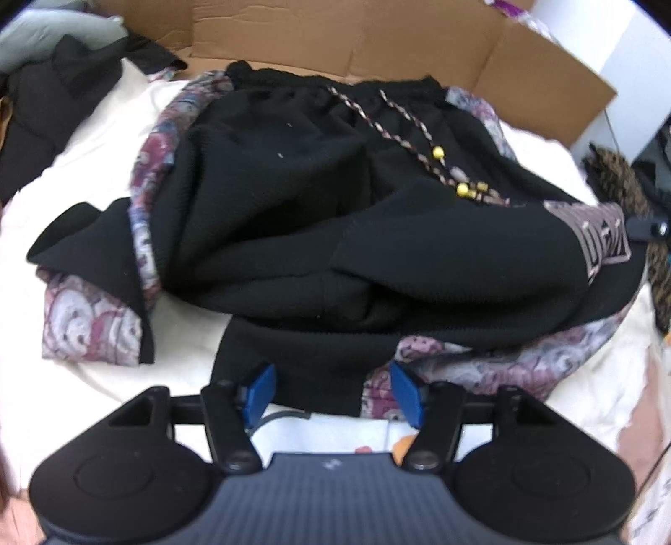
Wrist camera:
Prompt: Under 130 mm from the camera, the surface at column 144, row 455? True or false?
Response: True.

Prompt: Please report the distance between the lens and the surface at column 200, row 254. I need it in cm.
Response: 16.3 cm.

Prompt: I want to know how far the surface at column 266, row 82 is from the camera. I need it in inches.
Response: 12.4 in.

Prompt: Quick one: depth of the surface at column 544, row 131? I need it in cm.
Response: 40.1 cm.

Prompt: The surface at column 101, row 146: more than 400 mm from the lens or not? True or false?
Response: False.

